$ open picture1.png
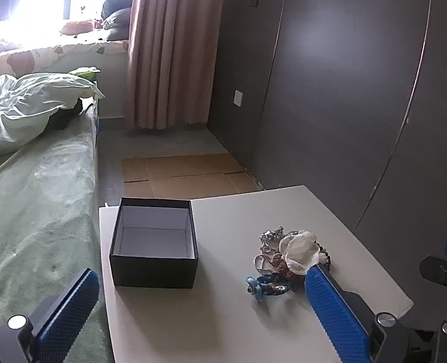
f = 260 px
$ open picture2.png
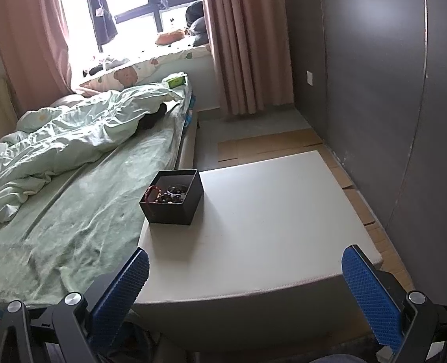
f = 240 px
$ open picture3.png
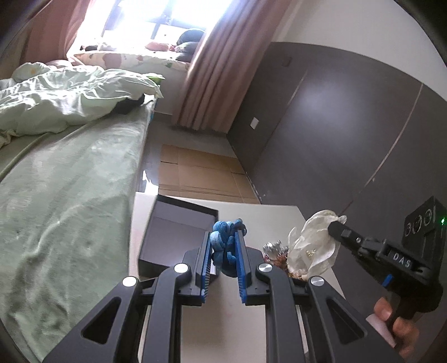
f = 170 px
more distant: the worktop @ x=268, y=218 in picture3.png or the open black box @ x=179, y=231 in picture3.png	The worktop.
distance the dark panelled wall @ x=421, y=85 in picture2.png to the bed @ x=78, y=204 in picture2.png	1067 mm.
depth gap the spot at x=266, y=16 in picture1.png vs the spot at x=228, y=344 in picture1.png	901 mm.
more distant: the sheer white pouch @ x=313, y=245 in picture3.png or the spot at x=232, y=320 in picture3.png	The spot at x=232, y=320 in picture3.png.
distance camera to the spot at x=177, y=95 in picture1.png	1710 mm.
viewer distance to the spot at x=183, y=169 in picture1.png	1451 mm.
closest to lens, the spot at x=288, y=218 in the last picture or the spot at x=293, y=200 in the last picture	The spot at x=288, y=218 in the last picture.
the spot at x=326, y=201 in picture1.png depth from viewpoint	971 mm.
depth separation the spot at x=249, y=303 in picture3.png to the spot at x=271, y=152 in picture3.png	1084 mm.
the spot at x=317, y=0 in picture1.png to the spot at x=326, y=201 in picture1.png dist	830 mm.
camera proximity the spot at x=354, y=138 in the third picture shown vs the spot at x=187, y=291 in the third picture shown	The spot at x=187, y=291 in the third picture shown.
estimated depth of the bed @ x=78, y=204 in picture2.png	637 mm.
